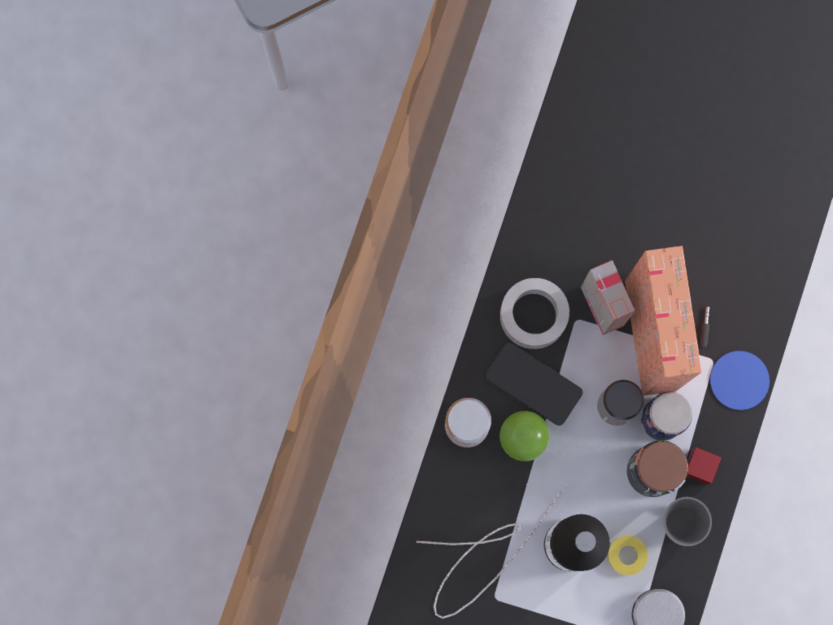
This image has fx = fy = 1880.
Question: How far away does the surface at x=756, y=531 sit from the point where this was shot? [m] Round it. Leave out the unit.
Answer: 3.9

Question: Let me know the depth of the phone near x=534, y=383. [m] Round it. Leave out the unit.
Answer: 3.2

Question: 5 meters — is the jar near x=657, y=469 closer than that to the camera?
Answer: Yes

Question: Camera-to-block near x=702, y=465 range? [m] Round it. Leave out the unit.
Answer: 3.1

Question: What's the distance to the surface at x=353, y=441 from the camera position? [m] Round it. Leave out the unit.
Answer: 3.9

